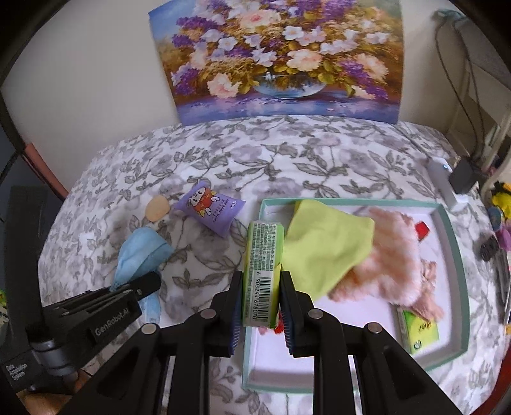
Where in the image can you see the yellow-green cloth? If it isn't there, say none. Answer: (325, 245)
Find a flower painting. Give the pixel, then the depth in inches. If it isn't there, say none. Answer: (278, 60), 12.7in
